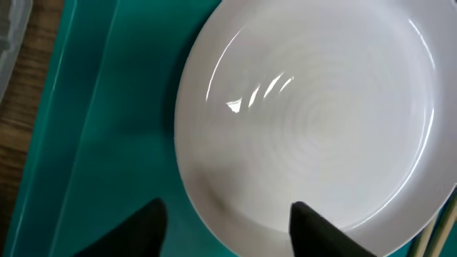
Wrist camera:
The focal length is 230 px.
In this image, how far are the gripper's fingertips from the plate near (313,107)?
0.084 meters
